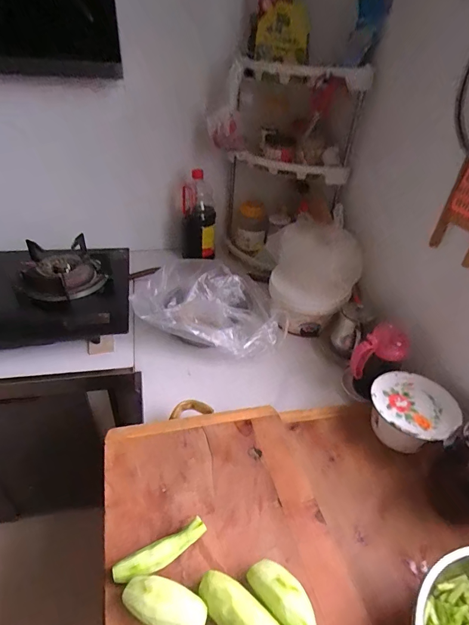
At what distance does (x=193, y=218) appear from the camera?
3.825ft

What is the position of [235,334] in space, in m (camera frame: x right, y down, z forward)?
(0.001, 0.053, 0.827)

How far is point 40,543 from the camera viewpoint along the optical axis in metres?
1.14

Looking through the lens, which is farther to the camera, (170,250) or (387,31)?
(170,250)

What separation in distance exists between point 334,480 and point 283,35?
1.05 meters

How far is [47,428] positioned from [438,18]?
50.79 inches

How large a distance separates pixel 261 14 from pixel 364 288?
71.4 cm

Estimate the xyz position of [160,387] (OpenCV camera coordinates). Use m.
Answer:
(-0.169, 0.174, 0.815)

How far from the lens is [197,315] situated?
0.81 meters

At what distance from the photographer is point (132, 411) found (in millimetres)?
891

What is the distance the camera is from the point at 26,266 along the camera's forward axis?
90.6cm

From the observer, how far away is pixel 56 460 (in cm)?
105.3

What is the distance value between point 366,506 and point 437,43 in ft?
2.95

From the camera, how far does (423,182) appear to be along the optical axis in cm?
81.5

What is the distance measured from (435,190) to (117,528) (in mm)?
855

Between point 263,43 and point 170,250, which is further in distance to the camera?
point 170,250

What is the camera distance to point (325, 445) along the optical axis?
2.138 ft

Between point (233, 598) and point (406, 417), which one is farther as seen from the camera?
point (406, 417)

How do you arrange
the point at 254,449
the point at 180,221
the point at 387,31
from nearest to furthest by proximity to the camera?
the point at 254,449, the point at 387,31, the point at 180,221

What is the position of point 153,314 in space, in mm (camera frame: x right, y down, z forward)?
(-194, 7, 858)

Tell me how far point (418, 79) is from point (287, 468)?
846mm

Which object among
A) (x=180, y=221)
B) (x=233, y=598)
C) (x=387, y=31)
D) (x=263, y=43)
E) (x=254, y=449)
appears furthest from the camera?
(x=180, y=221)

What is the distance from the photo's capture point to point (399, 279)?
849mm
